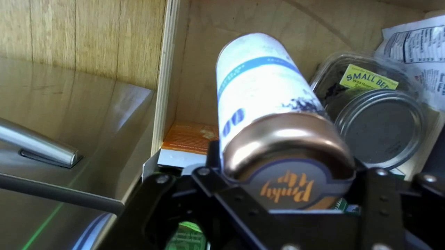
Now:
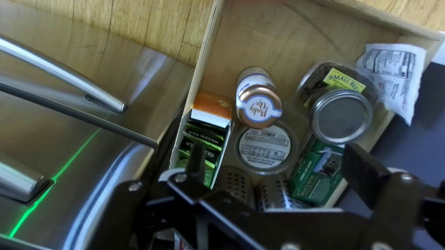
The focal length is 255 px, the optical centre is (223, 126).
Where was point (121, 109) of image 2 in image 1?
[70, 161]
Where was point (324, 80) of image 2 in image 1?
[341, 82]
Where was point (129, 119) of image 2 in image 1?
[83, 173]
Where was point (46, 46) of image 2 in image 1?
out of view
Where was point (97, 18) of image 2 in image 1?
[59, 57]
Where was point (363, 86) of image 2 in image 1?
[396, 83]
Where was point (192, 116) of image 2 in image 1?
[160, 159]
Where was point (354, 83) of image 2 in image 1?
[383, 80]
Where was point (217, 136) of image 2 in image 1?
hidden
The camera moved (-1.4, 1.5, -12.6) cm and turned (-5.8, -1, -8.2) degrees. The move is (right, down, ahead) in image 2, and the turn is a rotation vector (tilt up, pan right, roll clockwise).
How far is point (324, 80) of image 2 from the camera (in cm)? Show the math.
Match in image 1: (341, 82)
Lens distortion: small
Without the rotation = (341, 82) rotated by (5.8, 1, 8.2) degrees = (356, 73)
Disparity in x = 356 - 324 = 32 px
Pixels from centre = 356 - 223 = 133 px
Depth = (focal length * move right - pixels from centre * move ahead) / disparity = (255 * (-1.4) - 133 * (-12.6)) / 32 = (-357 - (-1675.8)) / 32 = 1318.8 / 32 = 41.2 cm
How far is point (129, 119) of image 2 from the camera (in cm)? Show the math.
Match in image 1: (83, 173)
Lens distortion: small
Without the rotation = (83, 173) rotated by (5.8, 1, 8.2) degrees = (87, 127)
Disparity in x = 87 - 129 = -42 px
Pixels from centre = 87 - 223 = -136 px
Depth = (focal length * move right - pixels from centre * move ahead) / disparity = (255 * (-1.4) - (-136) * (-12.6)) / (-42) = (-357 - 1713.6) / (-42) = -2070.6 / (-42) = 49.3 cm
